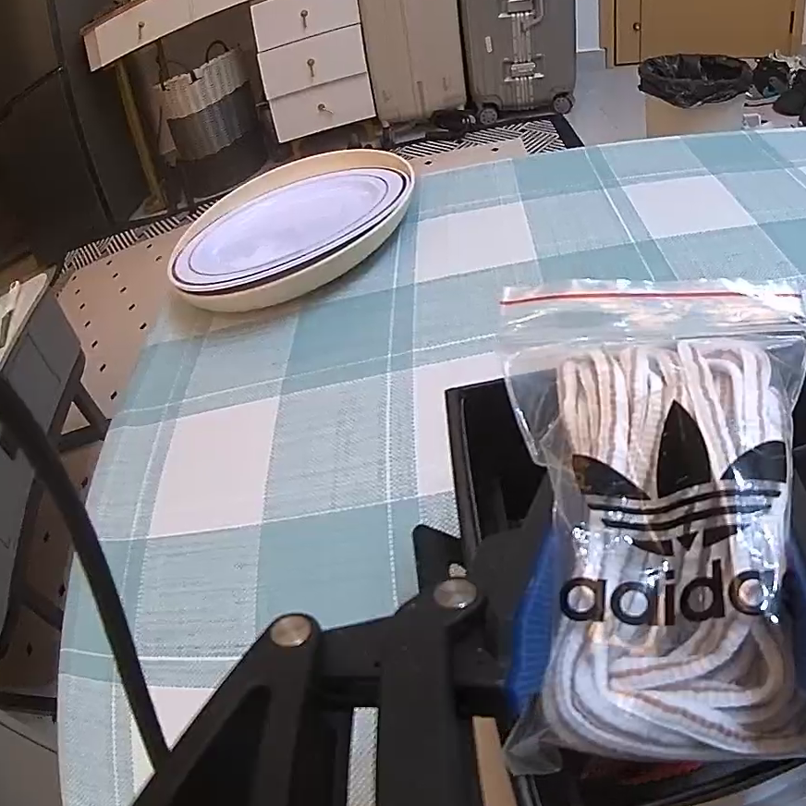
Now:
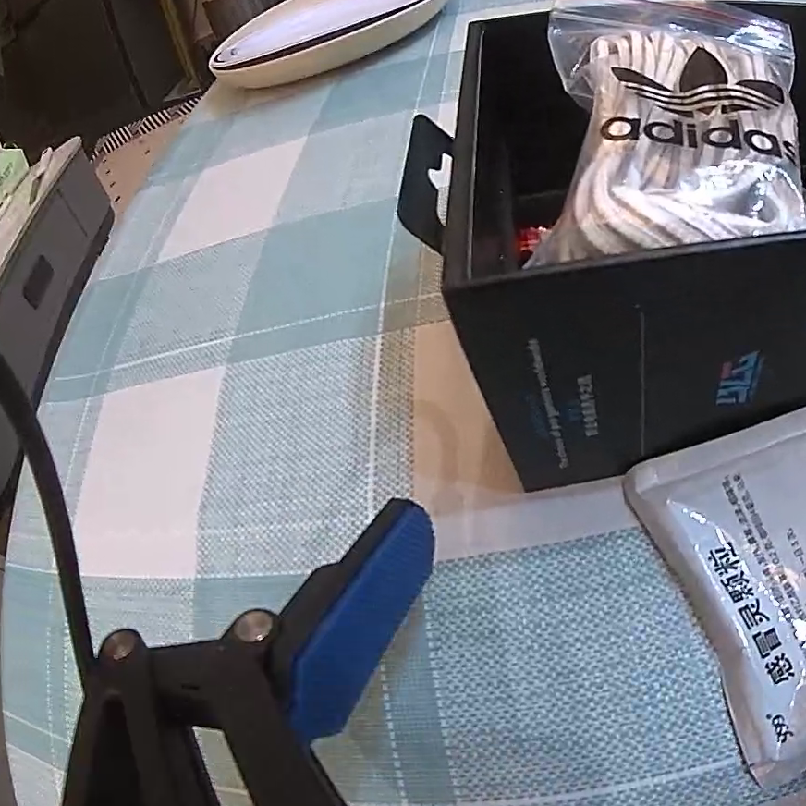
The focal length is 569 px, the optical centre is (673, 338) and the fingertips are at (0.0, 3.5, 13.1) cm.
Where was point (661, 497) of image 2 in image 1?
out of view
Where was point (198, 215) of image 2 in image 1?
[181, 483]
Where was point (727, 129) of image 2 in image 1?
[709, 583]
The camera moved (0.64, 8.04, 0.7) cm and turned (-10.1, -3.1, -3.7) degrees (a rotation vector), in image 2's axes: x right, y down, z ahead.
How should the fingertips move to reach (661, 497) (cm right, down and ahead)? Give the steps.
In image 1: out of view, so can't triangulate
Depth by eye ≈ 13.0 cm
Right of the camera = (x - centre x) × depth / focal length = (661 - 673) × 13.0 / 569 = -0.3 cm
Down from the camera = (y - centre y) × depth / focal length = (497 - 338) × 13.0 / 569 = 3.6 cm
From the fingertips = (right, down, depth) - fingertips = (-0.3, 3.6, 13.0) - (0.0, 3.5, 13.1) = (-0.3, 0.1, -0.1) cm
Between the fingers? yes
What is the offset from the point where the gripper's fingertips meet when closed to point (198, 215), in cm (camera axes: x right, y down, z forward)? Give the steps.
In image 1: (181, 483)
Lens distortion: too large to triangulate
Depth by eye ≈ 20.2 cm
Right of the camera ≈ -23.4 cm
Down from the camera ≈ -6.1 cm
From the fingertips = (right, down, depth) - fingertips = (-23.4, -6.1, 20.2) - (0.0, 3.5, 13.1) = (-23.4, -9.6, 7.1) cm
Between the fingers? no
